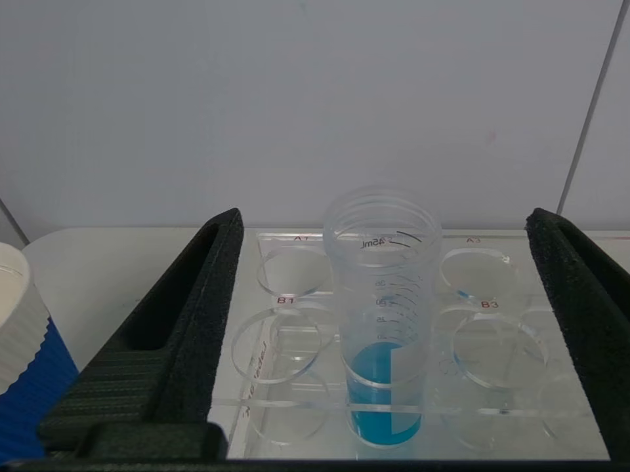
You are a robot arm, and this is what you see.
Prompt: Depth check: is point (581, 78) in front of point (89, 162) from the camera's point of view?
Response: yes

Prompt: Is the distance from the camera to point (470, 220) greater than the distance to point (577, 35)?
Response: yes

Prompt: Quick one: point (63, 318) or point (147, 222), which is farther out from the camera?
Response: Point (147, 222) sits farther back.

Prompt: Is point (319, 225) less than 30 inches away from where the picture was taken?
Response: yes

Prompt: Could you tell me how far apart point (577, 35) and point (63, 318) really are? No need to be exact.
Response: About 14 inches.

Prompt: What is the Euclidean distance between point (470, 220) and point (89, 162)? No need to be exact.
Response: Looks like 11 inches.

